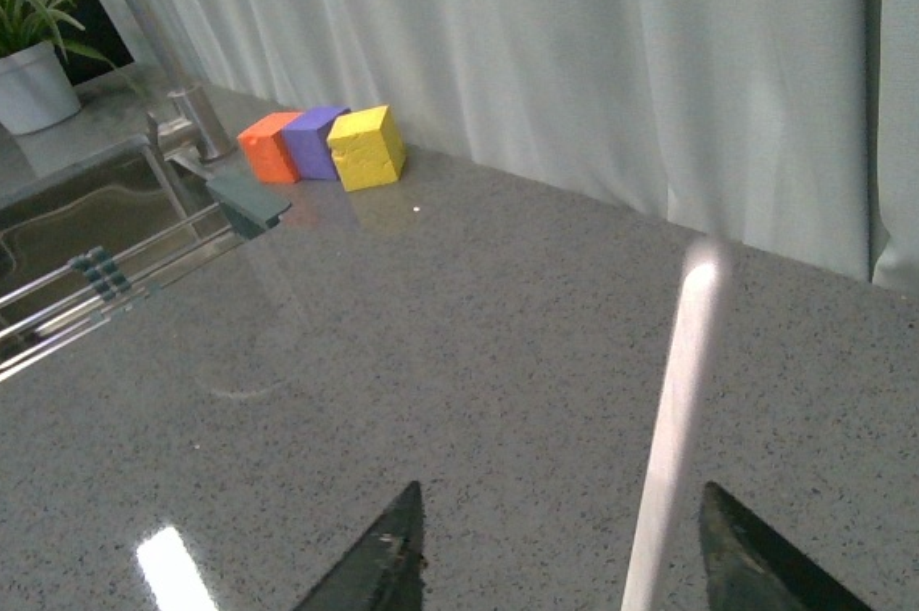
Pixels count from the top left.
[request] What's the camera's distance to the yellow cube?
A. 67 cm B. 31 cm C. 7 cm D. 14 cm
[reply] A.
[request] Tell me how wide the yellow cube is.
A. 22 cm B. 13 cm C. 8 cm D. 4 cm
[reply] C.
